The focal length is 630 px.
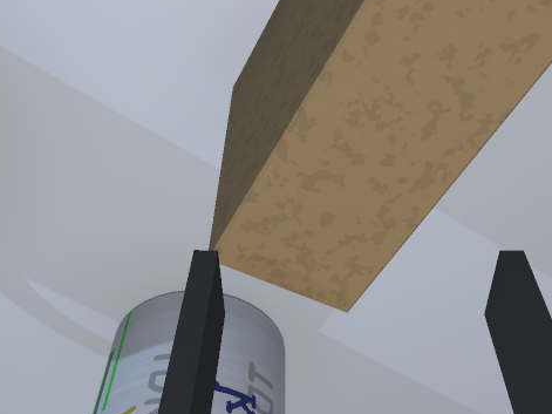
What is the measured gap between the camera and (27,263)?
25.5cm

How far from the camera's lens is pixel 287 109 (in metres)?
0.124

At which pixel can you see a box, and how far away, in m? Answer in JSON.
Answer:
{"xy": [379, 92], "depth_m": 0.113}

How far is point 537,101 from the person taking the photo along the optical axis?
0.210 m

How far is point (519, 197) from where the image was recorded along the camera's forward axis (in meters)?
0.234

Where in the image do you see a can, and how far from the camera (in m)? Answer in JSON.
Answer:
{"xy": [236, 404], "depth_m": 0.219}

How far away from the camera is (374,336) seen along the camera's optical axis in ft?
0.914

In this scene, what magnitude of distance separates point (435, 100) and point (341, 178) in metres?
0.024

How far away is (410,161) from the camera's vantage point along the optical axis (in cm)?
12.2

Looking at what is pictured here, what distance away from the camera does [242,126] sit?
0.537ft

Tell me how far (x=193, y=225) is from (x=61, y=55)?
0.254ft

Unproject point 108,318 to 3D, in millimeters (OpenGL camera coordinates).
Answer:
(-71, -47, -273)

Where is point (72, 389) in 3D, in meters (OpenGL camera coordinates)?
(-0.095, -0.085, -0.300)

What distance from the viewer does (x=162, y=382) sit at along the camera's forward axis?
8.68 inches
